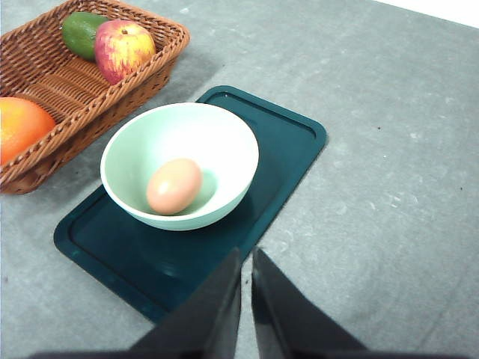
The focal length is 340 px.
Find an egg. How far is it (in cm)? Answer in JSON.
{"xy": [174, 186], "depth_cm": 29.8}
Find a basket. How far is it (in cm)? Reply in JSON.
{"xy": [71, 90], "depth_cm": 42.8}
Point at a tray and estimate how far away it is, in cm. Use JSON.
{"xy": [284, 143], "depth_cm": 38.0}
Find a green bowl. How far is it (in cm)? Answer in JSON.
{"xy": [226, 166], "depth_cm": 33.3}
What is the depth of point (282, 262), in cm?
29.9
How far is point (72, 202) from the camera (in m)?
0.336
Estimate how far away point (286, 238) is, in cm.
31.2
